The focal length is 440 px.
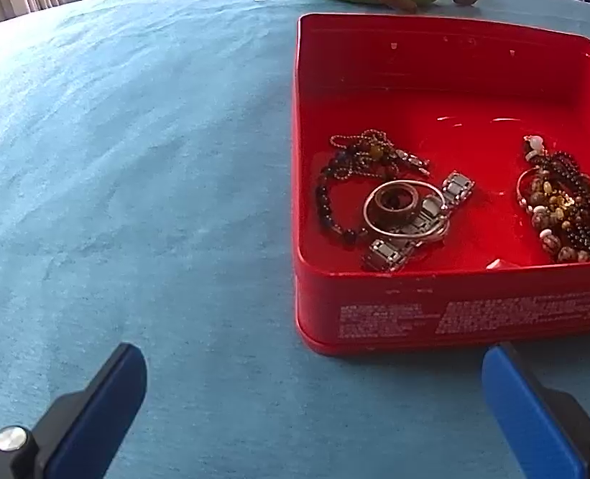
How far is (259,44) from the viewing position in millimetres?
403

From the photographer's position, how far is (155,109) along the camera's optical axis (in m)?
0.344

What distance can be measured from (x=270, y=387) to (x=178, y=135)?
203 mm

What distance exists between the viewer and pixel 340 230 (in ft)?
0.819

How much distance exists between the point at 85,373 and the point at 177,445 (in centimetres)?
6.4

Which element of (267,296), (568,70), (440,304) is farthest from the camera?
(568,70)

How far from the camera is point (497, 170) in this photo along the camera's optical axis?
0.928 ft

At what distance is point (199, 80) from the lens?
0.368 meters

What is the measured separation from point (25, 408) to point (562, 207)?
1.093 feet

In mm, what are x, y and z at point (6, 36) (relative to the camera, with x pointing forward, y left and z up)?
(525, 452, 311)

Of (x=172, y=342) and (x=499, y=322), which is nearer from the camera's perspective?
(x=499, y=322)

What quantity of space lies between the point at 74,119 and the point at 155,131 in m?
0.092

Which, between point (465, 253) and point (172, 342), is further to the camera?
point (465, 253)

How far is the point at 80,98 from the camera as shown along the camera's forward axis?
1.204 ft

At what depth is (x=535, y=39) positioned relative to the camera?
29.6 centimetres

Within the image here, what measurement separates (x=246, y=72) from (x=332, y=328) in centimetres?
26.7

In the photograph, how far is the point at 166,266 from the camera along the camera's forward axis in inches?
9.59

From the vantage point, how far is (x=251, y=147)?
30.4 cm

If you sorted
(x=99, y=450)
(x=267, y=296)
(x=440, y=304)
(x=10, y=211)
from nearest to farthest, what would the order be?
1. (x=99, y=450)
2. (x=440, y=304)
3. (x=267, y=296)
4. (x=10, y=211)

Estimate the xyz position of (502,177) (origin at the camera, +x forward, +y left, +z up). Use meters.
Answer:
(0.279, -0.143, 0.042)

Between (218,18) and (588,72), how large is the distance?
1.285ft

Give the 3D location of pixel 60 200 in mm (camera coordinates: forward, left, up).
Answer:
(283, 168, 27)

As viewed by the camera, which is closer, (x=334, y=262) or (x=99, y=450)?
(x=99, y=450)
